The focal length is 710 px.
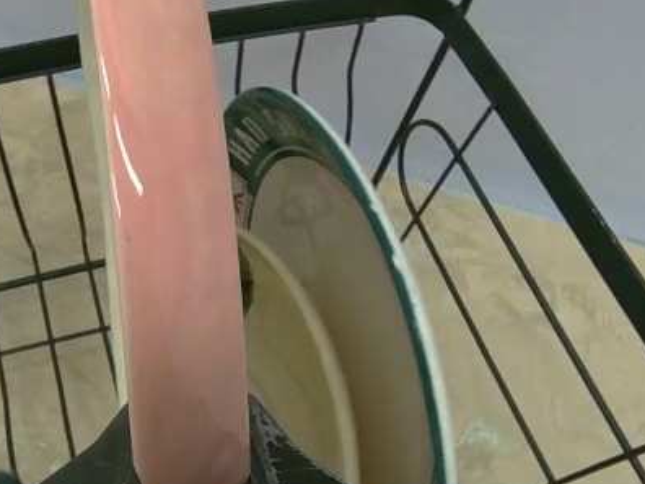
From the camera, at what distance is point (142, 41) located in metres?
0.08

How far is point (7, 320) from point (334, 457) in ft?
0.75

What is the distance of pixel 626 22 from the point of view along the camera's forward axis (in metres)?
0.35

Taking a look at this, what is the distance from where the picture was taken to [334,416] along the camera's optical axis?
199mm

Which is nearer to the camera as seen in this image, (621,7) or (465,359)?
(621,7)

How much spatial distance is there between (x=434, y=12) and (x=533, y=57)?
0.09 metres

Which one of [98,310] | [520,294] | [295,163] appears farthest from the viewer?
[520,294]

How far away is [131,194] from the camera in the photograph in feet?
0.26

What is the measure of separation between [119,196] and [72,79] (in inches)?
15.55

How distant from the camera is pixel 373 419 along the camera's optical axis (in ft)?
0.64

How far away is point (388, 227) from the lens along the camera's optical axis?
0.18 meters

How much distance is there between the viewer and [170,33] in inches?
3.18

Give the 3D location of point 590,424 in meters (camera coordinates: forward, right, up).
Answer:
(0.386, 0.134, -0.093)

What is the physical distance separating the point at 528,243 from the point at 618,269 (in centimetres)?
18.8

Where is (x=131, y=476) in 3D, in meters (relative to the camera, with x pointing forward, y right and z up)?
(0.088, -0.025, -0.030)

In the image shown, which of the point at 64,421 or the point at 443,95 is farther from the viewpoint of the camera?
the point at 443,95

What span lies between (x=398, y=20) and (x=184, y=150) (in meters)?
0.30

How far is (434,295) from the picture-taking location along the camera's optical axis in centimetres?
40.8

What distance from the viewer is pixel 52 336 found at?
1.156 feet

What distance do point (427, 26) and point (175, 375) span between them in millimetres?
314

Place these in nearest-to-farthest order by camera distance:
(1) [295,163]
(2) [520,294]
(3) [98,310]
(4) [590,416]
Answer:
1. (1) [295,163]
2. (3) [98,310]
3. (4) [590,416]
4. (2) [520,294]

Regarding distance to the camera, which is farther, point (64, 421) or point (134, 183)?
point (64, 421)

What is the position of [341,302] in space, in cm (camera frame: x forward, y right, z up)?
(20.4, 0.4, -1.7)
